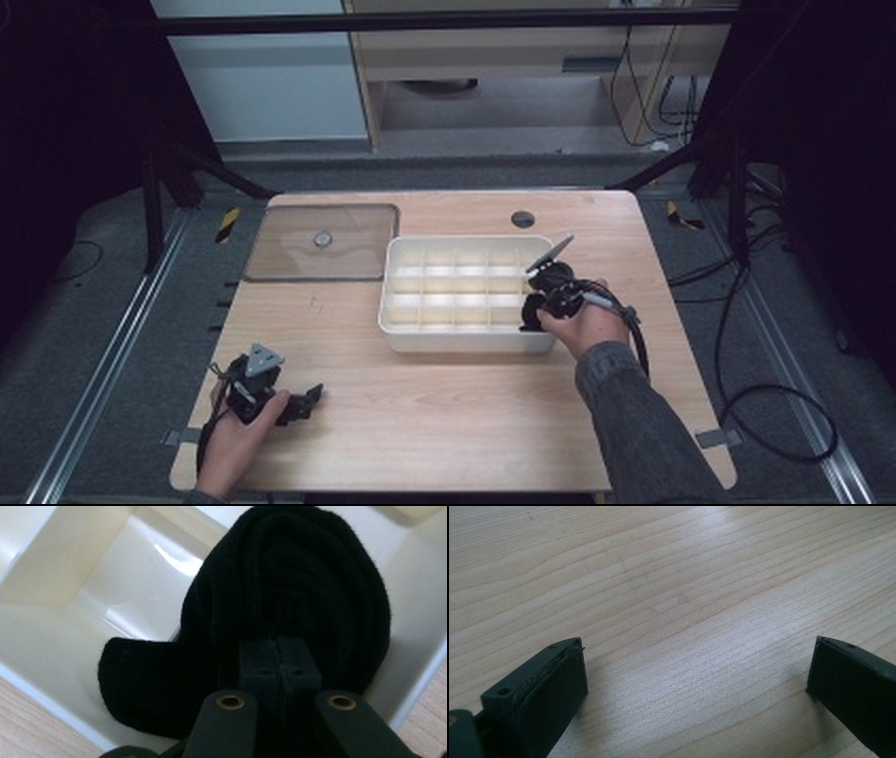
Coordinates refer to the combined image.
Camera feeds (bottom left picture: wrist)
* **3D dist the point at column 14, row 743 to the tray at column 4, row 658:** 10.1 centimetres
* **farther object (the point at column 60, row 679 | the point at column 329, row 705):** the point at column 60, row 679
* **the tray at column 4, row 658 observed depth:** 8.4 centimetres
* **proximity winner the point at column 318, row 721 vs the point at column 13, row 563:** the point at column 318, row 721
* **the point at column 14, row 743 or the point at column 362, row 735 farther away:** the point at column 14, row 743
